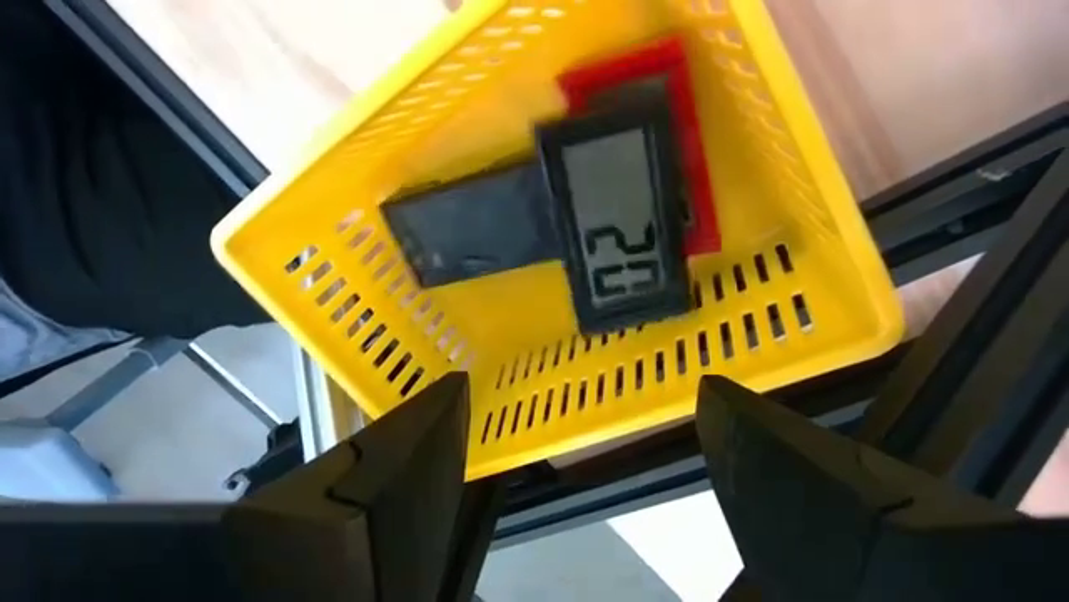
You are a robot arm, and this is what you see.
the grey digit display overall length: 5 centimeters
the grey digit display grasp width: 2 centimeters
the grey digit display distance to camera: 14 centimeters
